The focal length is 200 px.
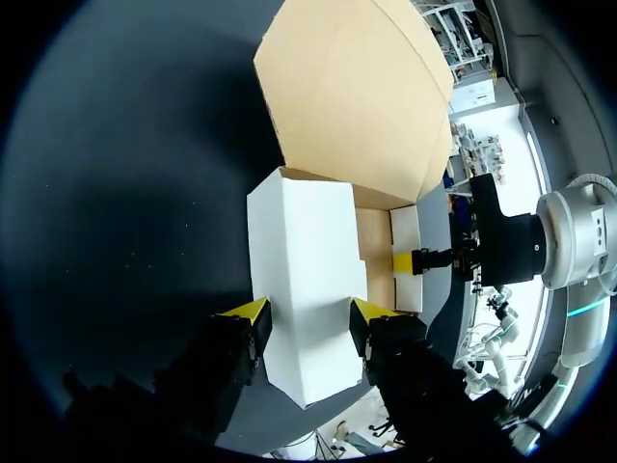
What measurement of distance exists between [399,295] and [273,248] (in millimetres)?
192

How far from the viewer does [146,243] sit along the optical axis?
0.084 m

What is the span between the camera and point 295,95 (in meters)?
0.080

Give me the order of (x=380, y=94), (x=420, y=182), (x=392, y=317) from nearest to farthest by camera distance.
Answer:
(x=392, y=317) < (x=380, y=94) < (x=420, y=182)

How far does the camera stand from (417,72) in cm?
11.7

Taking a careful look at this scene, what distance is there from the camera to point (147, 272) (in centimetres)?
8.3

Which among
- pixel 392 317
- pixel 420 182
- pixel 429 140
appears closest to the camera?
pixel 392 317

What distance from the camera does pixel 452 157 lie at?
129.90 inches

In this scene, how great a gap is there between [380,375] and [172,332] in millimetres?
109

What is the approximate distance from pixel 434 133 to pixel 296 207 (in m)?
0.180

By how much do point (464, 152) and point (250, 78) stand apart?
183.38 inches

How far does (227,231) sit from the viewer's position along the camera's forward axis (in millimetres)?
118

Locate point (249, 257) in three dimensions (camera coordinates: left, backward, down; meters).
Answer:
(0.039, -0.126, 0.020)

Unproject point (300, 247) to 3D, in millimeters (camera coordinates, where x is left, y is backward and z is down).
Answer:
(5, -100, 10)

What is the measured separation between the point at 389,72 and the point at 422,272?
7.85 inches

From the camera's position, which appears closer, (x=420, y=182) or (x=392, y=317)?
(x=392, y=317)

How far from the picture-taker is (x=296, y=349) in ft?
0.304

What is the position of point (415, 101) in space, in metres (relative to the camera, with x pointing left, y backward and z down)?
(-0.091, -0.134, -0.107)

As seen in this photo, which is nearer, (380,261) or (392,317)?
(392,317)

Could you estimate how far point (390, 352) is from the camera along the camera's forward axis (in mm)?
61

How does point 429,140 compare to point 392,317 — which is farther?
point 429,140

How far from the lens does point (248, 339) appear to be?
0.071 metres

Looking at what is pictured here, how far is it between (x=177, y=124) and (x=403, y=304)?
11.26 inches
